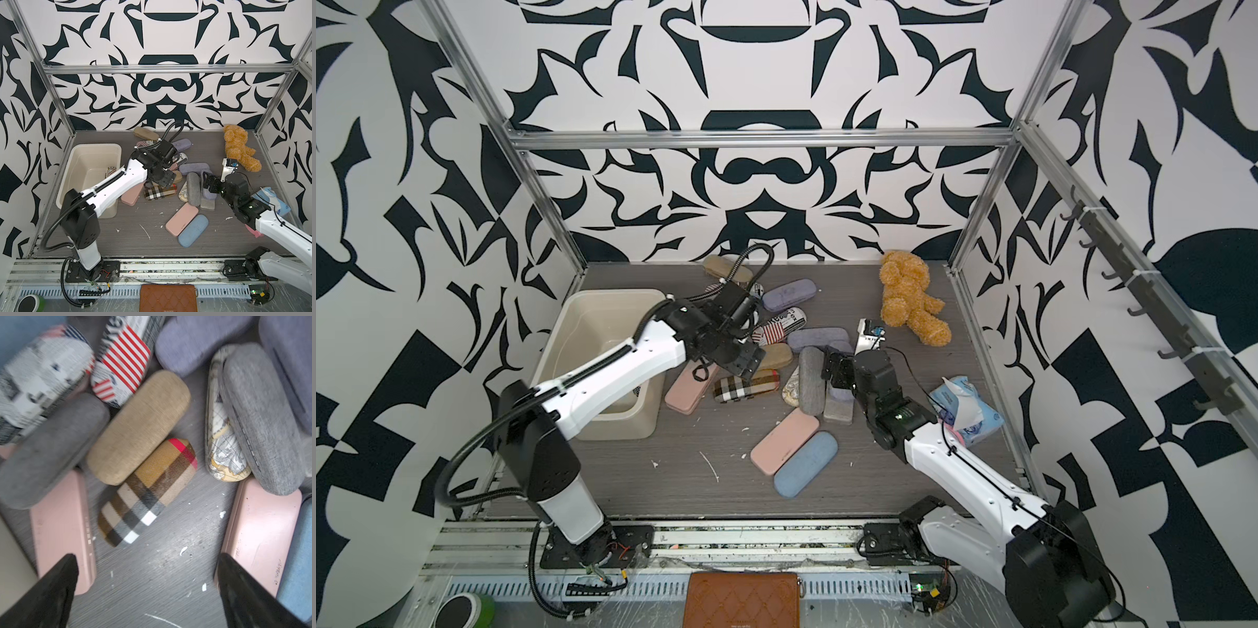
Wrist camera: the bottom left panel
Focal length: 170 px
Input: The grey wood-grain tabletop at x=170, y=575: how much farther than the tan woven oblong case at x=138, y=426, in cm?
Output: 5.9 centimeters
Input: The flat pale pink rectangular case at x=63, y=532: how much farther than the point at x=18, y=481, in cm?
Output: 4.1 centimeters
Input: camera to the point at x=63, y=554 distance pls
In cm, please.
Output: 22.0 centimeters
Input: Does the point at x=232, y=465 fall at a range of less than 30 centimeters from the camera? (yes/no)
Output: yes
Input: What depth would a depth sensor at the camera report for the point at x=40, y=501, in cm?
Output: 20.1 centimeters
Input: Compare the point at x=148, y=447 with the point at x=262, y=408: which one is closer to the camera?
Output: the point at x=262, y=408
Input: From where this photo was taken, how far away is the point at x=47, y=462, in cm?
Output: 18.6 centimeters
